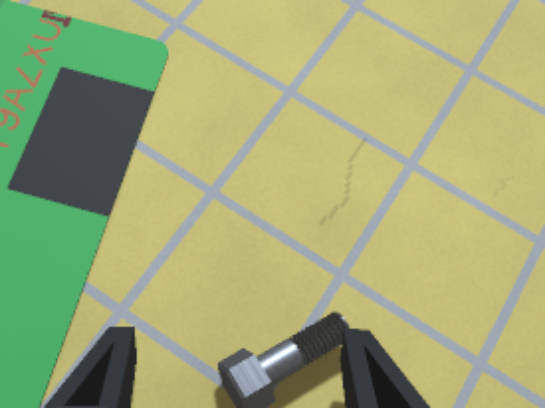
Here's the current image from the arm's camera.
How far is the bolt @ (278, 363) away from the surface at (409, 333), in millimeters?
Looks like 29 millimeters.
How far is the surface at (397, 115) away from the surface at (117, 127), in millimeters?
Looks like 61 millimeters.
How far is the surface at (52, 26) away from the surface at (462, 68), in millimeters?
Looks like 93 millimeters.
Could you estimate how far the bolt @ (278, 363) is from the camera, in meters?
Estimated at 0.133 meters.
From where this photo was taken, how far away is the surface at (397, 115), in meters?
Approximately 0.169 meters.
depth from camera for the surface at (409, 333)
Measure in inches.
It's 5.8 inches away.
